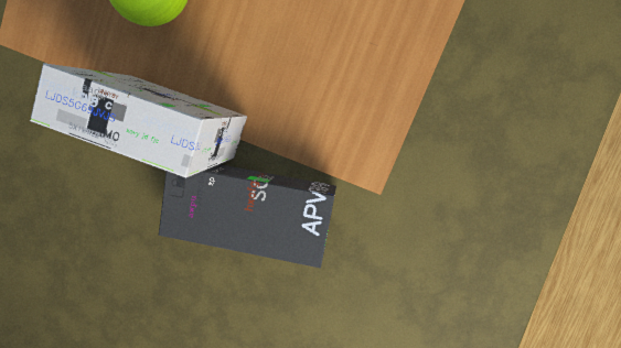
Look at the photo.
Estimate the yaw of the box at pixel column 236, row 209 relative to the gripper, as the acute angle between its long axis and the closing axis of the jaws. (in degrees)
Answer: 8
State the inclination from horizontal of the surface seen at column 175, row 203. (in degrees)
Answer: 0
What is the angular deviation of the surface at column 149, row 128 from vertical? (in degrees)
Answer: 90
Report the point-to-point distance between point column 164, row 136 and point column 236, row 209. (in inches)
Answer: 3.7
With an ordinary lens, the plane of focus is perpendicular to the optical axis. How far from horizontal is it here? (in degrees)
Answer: 8
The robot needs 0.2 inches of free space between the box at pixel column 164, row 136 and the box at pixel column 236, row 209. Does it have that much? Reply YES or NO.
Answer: YES
